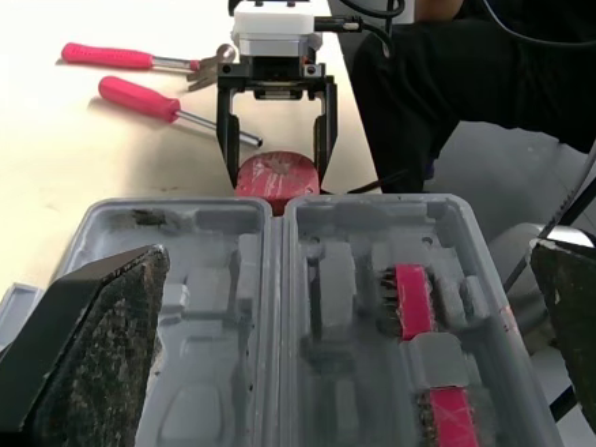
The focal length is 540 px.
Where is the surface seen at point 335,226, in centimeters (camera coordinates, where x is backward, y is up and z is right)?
(-33.5, -0.2, 2.4)

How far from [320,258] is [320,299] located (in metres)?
0.030

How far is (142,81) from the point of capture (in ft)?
1.639

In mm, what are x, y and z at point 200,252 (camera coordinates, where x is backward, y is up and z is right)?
(-318, -17, -57)

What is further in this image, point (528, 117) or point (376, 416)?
point (528, 117)

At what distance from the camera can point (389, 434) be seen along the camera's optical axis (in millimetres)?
233

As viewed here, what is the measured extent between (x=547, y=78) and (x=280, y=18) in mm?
674

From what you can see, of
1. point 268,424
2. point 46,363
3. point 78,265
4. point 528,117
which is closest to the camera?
point 46,363

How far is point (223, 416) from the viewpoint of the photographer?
9.35 inches

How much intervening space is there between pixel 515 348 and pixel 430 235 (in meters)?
0.092

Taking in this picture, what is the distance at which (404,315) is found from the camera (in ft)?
0.884

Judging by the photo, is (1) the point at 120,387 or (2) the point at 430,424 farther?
(2) the point at 430,424

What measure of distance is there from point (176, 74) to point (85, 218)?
224 millimetres

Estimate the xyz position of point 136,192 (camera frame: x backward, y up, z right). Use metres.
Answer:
(-0.369, 0.021, -0.111)

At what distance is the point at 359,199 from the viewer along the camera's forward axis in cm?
34.3

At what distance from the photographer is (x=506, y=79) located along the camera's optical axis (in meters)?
0.858

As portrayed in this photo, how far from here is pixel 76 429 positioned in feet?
0.209

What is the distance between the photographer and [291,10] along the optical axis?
0.324 meters

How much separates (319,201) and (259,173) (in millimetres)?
52

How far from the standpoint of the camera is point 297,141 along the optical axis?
41.9 cm

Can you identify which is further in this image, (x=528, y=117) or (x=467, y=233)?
(x=528, y=117)

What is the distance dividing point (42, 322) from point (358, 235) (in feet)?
0.889

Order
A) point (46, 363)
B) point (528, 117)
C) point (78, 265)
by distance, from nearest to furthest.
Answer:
1. point (46, 363)
2. point (78, 265)
3. point (528, 117)
